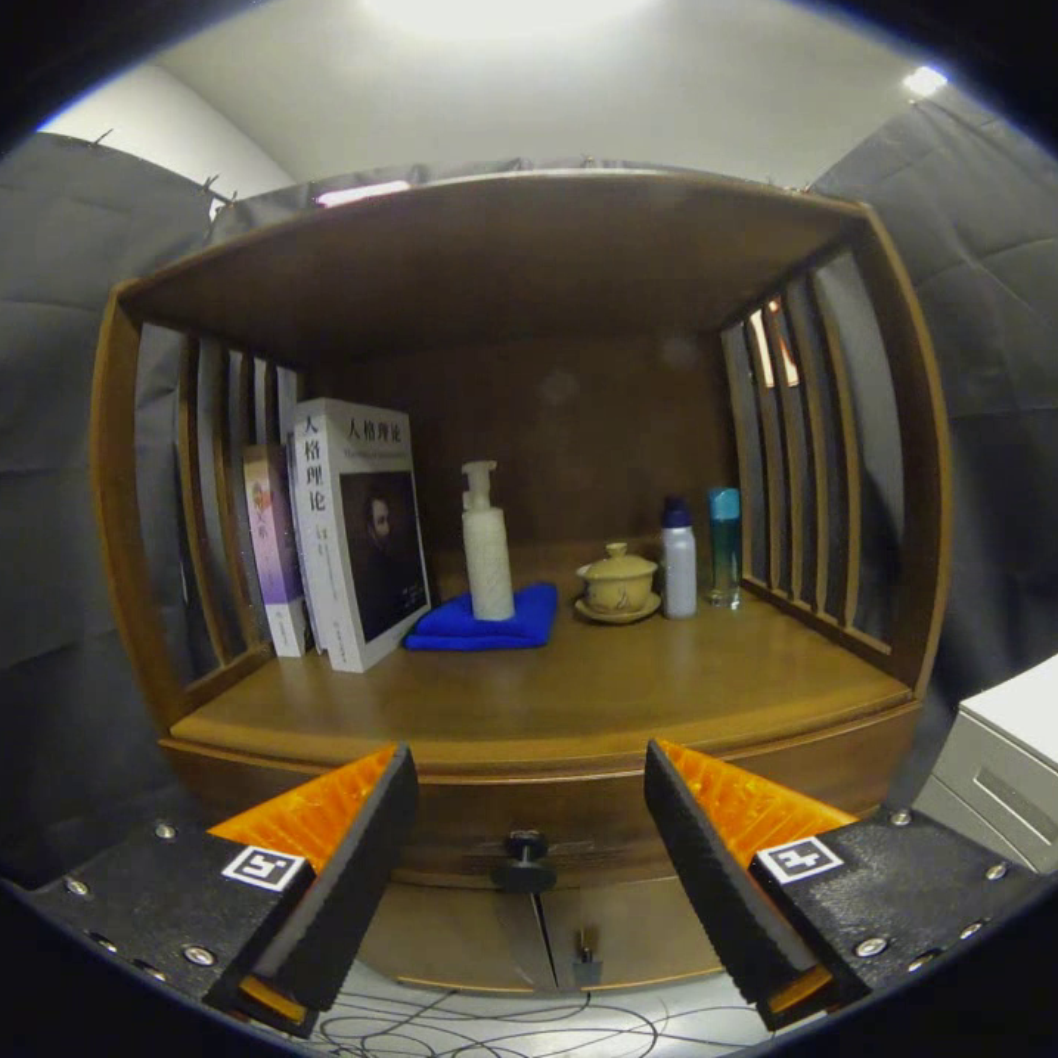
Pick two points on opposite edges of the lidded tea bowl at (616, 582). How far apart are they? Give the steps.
Actual size ≈ 7.2 cm
Opposite edges: (582, 583), (654, 583)
Size in the image = 654 - 582 = 72 px
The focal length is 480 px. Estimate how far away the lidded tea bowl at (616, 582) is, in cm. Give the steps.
Distance from the camera = focal length * actual size / size in the image = 480 * 7.2 / 72 = 48.0 cm
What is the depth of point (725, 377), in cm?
53.4
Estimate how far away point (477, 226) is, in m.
0.251
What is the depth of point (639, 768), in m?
0.234
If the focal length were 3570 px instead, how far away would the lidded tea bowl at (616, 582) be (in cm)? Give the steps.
Distance from the camera = focal length * actual size / size in the image = 3570 * 7.2 / 72 = 357.0 cm
